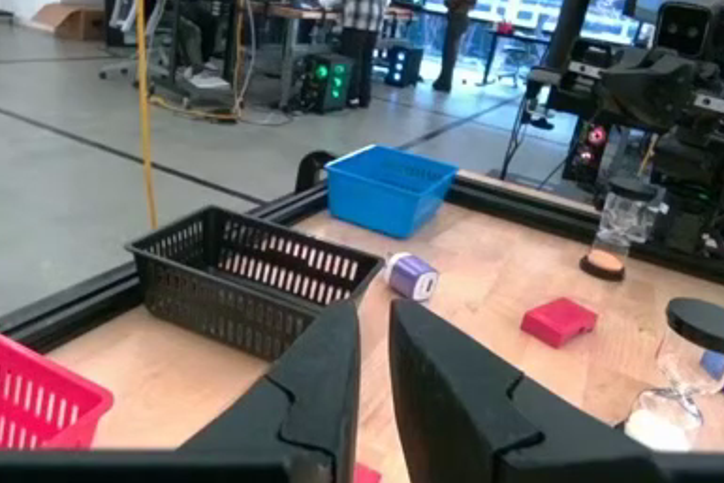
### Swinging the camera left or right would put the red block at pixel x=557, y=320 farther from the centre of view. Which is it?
left

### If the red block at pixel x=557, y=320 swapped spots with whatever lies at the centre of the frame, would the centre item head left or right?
right

